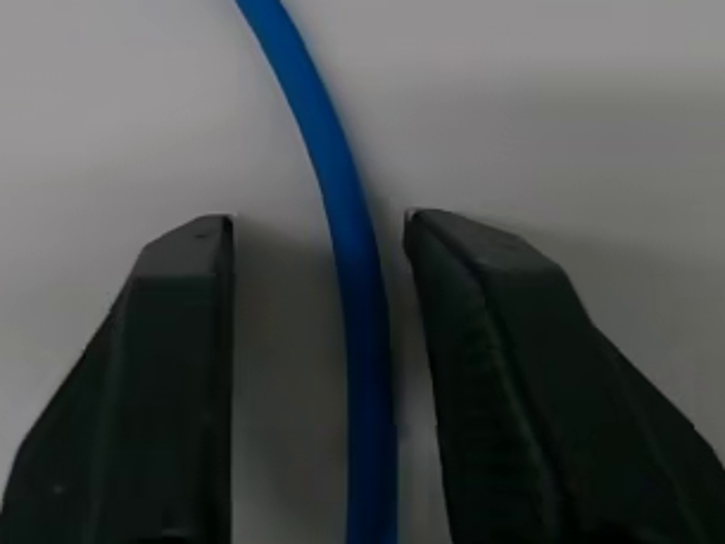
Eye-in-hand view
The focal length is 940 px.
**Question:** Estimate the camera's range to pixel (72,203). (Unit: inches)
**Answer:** 4.0 inches.

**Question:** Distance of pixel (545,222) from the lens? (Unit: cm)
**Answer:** 10.6 centimeters.

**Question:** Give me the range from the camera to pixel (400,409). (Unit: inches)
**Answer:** 4.0 inches.

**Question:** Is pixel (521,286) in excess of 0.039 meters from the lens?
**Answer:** Yep.

